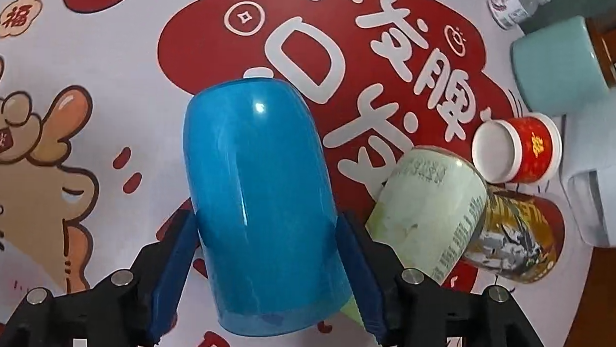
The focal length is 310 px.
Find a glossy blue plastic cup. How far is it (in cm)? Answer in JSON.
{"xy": [260, 201], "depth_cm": 10.5}
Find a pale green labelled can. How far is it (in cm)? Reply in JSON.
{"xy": [432, 206], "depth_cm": 14.0}
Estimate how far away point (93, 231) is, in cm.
14.5
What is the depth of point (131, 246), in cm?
15.0
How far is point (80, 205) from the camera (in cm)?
14.6
